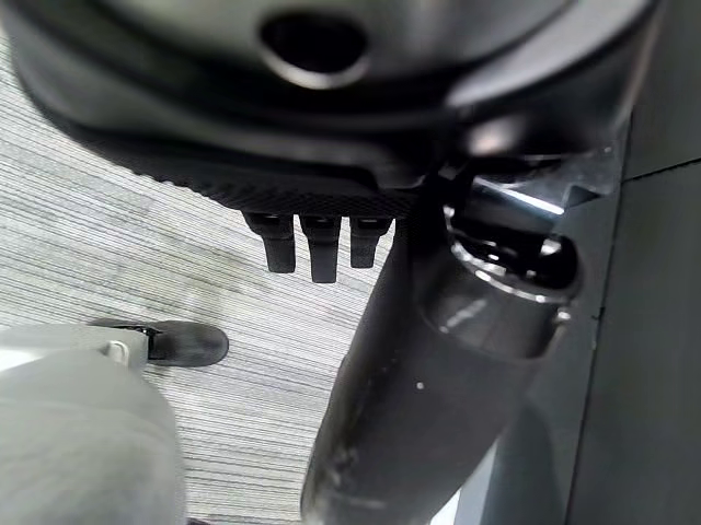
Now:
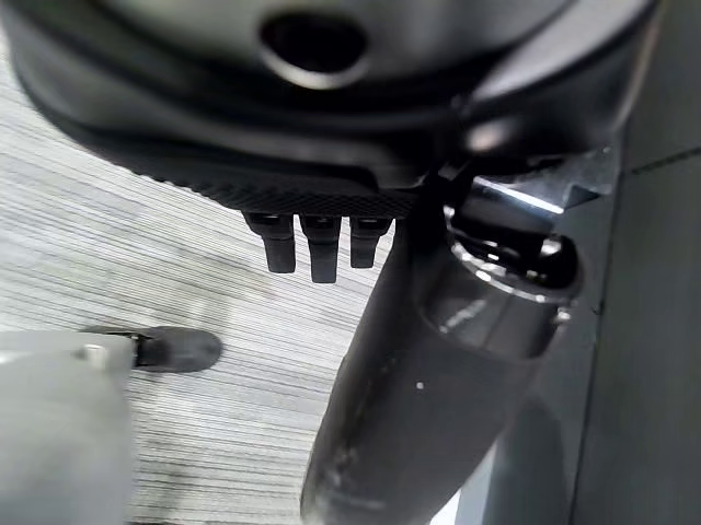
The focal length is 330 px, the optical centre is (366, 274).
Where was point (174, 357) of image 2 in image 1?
[183, 351]
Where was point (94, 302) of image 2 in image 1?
[104, 295]
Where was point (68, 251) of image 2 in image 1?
[79, 243]
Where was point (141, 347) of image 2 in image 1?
[152, 341]
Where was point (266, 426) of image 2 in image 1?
[270, 421]
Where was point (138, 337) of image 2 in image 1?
[148, 331]
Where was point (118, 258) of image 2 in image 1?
[128, 252]
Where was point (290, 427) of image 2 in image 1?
[293, 423]
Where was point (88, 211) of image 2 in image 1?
[98, 204]
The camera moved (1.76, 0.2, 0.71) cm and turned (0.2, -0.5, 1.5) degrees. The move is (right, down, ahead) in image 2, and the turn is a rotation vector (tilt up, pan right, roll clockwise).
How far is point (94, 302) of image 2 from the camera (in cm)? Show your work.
Same point in image 1: (104, 295)
Lens distortion: small
Without the rotation = (104, 295) rotated by (-0.2, 0.5, -1.5) degrees = (109, 303)
Shift in x = 109 - 94 = 15 px
Pixels from centre = 109 - 366 = -257 px
Depth = (focal length · move right - pixels from centre · move ahead) / shift = (330 · 1.76 - (-257) · 0.71) / 15 = (580.8 - (-182.47)) / 15 = 763.27 / 15 = 50.9 cm
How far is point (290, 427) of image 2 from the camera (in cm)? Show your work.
Same point in image 1: (293, 423)
Lens distortion: small
Without the rotation = (293, 423) rotated by (-0.2, 0.5, -1.5) degrees = (300, 426)
Shift in x = 300 - 290 = 10 px
Pixels from centre = 300 - 366 = -66 px
Depth = (focal length · move right - pixels from centre · move ahead) / shift = (330 · 1.76 - (-66) · 0.71) / 10 = (580.8 - (-46.86)) / 10 = 627.66 / 10 = 62.8 cm
